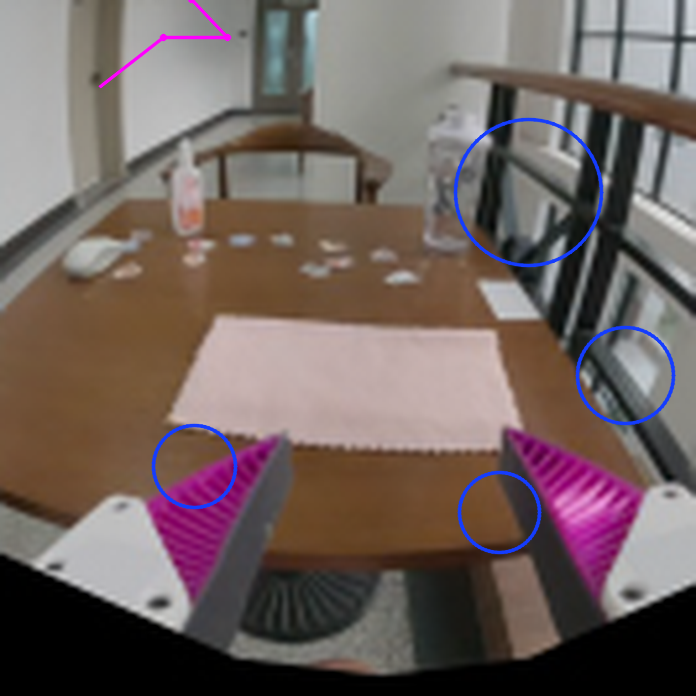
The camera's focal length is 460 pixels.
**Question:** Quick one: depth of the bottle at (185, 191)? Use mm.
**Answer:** 666 mm

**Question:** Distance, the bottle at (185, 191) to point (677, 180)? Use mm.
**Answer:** 4731 mm

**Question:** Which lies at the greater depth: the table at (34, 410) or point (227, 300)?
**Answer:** Point (227, 300)

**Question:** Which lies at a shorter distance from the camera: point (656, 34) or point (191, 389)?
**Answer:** Point (191, 389)

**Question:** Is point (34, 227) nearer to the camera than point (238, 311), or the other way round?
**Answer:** Point (238, 311)

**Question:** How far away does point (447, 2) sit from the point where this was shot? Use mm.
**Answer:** 1356 mm

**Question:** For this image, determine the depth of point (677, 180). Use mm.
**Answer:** 3485 mm

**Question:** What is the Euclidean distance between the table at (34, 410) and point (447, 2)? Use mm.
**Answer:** 1829 mm

